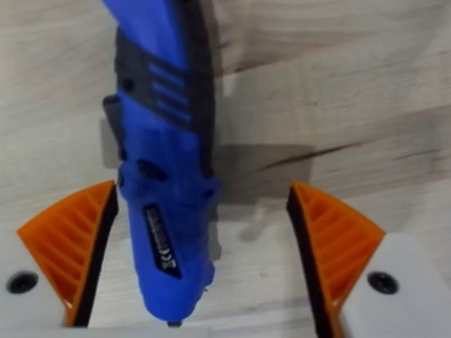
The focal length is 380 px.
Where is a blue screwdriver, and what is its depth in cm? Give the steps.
Pixel: (163, 180)
Endpoints: (121, 163), (212, 161)
Size in the image = √((212 - 121)² + (163 - 161)²) = 91 px
Physical size ≈ 5.0 cm
Distance = focal length × physical size / size in the image = 380 × 5.0 / 91 = 20.9 cm
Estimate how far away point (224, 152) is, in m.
0.240
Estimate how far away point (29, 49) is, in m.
0.222
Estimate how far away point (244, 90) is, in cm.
22.0
